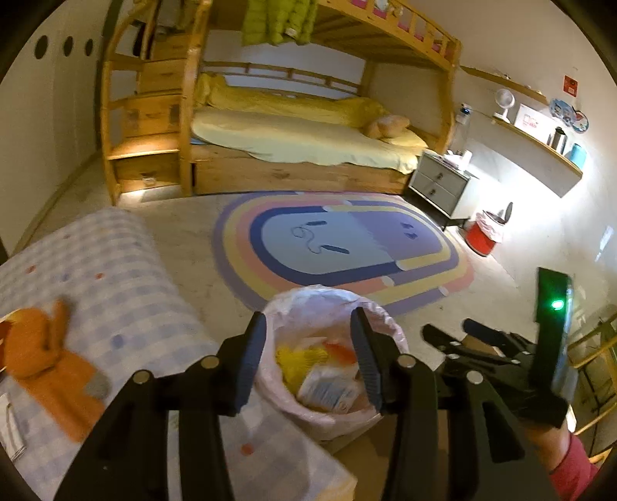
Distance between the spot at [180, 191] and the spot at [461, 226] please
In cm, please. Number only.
195.5

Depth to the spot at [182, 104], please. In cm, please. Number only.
79.6

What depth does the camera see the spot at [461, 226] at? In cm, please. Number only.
156.0

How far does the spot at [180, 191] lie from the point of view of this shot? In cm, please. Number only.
114.3

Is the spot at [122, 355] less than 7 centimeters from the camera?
No.

